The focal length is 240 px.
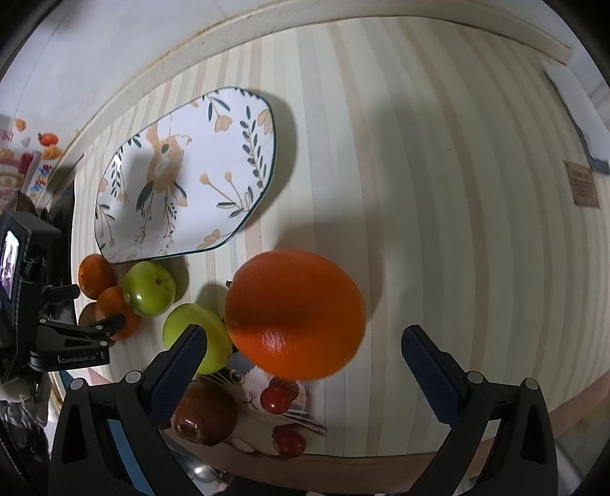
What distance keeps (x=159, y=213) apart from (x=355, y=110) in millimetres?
198

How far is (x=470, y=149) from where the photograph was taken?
12.9 cm

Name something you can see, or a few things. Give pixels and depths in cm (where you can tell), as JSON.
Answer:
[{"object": "green apple", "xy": [218, 345], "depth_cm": 15.3}, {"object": "brown fruit", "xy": [204, 414]}, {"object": "large orange", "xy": [296, 315]}, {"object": "plate", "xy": [229, 153], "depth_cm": 16.7}, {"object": "cat-shaped mat", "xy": [263, 412], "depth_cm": 17.1}]

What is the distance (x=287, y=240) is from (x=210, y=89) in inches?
7.75

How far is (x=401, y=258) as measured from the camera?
0.477 ft

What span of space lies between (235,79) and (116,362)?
1.302 feet

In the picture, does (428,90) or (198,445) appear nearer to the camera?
(428,90)

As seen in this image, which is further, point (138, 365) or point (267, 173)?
point (138, 365)

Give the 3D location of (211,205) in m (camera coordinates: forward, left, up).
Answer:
(0.176, 0.073, 0.043)

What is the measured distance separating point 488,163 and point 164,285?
27.9 centimetres

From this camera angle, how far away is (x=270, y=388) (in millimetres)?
163

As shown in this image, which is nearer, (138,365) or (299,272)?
(299,272)

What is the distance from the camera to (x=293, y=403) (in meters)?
0.164

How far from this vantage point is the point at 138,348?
217 mm

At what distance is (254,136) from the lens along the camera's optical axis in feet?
0.512

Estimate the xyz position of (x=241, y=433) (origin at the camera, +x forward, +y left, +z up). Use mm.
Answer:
(177, 59, -169)

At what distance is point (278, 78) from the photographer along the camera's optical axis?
172mm

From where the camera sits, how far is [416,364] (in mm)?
88
